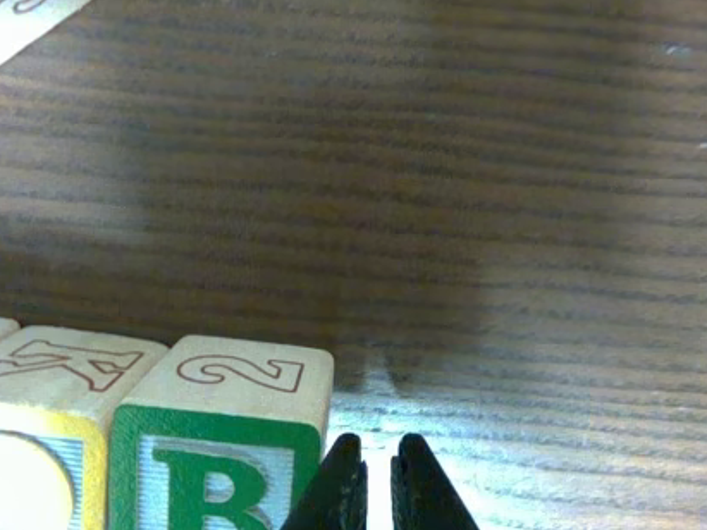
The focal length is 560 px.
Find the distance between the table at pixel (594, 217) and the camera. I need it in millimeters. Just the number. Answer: 102
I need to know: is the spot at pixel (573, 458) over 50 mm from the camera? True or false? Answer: True
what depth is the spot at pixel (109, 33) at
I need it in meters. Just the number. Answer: 0.097
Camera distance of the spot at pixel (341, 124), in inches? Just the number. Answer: 3.9
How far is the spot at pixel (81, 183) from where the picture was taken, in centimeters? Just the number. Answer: 10.3
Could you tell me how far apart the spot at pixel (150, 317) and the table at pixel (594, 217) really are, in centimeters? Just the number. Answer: 8.6
